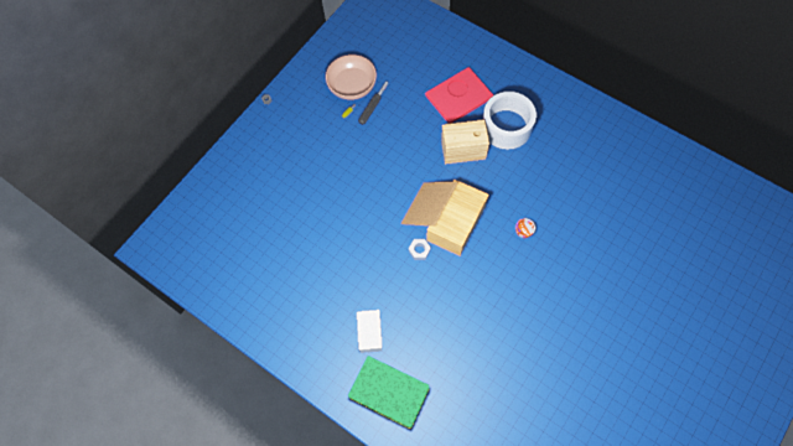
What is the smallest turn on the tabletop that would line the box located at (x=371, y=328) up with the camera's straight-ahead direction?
around 0°
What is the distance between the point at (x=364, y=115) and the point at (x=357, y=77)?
around 9.7 cm
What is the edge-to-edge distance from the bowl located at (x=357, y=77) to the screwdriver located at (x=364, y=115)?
around 1.1 cm
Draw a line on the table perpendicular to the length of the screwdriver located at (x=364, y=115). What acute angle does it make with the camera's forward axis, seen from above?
around 61°
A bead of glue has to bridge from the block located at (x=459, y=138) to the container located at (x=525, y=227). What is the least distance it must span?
around 13.9 cm
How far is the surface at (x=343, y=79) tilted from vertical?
around 89°
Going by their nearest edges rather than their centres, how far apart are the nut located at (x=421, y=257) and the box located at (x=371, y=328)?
around 11.4 cm
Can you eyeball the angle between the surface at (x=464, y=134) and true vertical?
around 90°
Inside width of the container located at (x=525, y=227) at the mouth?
around 2.9 cm
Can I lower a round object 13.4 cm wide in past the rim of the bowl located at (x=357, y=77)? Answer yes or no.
no
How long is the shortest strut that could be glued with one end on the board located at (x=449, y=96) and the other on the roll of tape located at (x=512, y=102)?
around 2.0 cm
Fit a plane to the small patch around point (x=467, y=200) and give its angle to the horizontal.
around 0°
